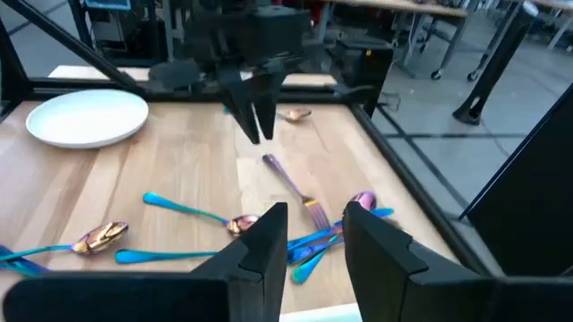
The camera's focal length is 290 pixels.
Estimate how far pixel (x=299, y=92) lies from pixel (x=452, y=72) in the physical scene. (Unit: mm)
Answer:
3588 mm
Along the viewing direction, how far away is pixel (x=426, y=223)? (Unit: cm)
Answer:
46.8 cm
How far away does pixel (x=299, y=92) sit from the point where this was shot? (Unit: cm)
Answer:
75.2 cm
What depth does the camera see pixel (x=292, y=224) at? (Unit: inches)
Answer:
17.1 in
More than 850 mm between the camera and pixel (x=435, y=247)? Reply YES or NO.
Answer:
NO
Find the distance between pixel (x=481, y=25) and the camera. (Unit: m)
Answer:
4.102 m
